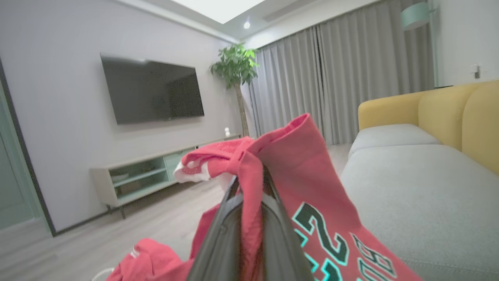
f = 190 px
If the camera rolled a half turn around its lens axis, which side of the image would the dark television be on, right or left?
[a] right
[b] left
a

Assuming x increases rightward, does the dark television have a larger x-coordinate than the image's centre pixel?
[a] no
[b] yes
a

